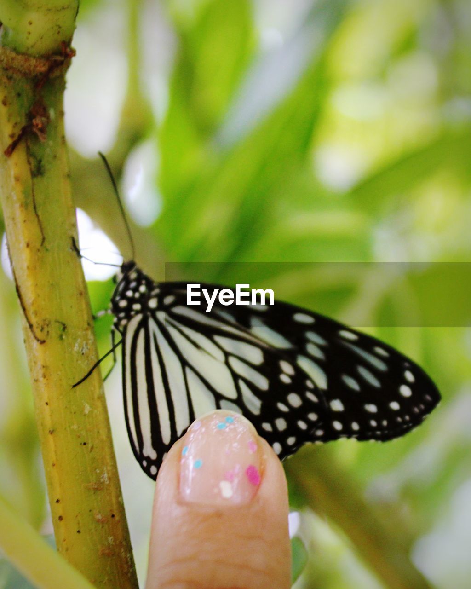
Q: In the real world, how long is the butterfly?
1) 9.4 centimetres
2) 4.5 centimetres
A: 2
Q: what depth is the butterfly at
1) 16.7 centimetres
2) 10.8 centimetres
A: 2
